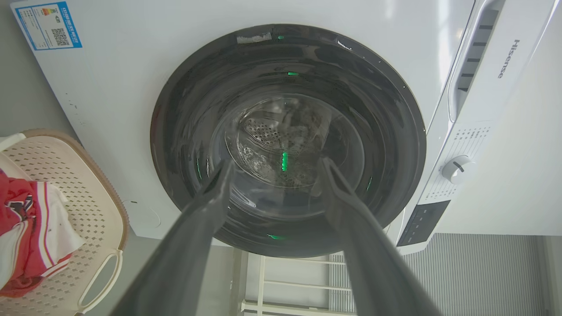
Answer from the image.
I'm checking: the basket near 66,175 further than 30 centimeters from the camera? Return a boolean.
true
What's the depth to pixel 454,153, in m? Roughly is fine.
0.41 meters
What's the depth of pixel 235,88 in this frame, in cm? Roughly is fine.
34 centimeters
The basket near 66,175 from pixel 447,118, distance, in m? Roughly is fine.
0.71 meters
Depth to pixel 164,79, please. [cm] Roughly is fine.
36 centimeters
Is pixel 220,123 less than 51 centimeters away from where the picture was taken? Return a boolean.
true
